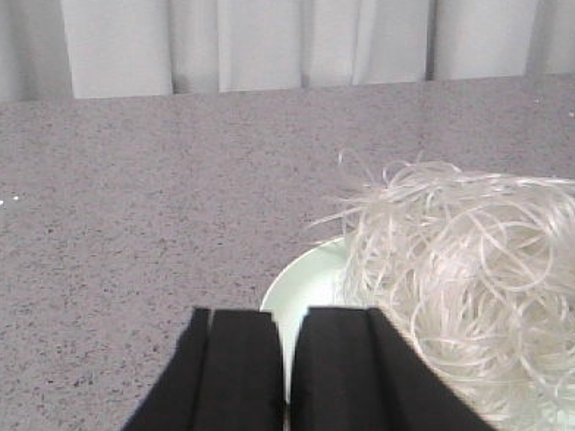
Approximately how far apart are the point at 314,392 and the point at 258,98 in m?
0.60

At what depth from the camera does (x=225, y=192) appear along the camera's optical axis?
539 millimetres

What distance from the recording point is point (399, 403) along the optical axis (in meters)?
0.09

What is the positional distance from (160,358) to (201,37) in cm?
39.1

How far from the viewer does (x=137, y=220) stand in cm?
50.8

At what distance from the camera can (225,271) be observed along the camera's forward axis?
1.499ft

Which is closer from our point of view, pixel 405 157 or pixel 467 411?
pixel 467 411

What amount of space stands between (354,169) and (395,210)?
7.37 inches

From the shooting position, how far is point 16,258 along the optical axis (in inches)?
18.51

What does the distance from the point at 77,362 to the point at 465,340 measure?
0.20 metres

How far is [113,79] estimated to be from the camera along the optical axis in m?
0.69

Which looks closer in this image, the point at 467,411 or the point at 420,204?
the point at 467,411

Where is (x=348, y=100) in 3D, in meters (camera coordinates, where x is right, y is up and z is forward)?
(0.058, 0.110, 0.683)

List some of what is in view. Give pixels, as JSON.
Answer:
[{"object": "plate", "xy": [302, 298]}]

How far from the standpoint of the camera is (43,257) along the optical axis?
0.47 metres

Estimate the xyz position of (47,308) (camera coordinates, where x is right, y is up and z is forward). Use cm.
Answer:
(-14.2, -5.5, 43.0)

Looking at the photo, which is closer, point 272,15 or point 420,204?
point 420,204

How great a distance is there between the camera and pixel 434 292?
1.142ft
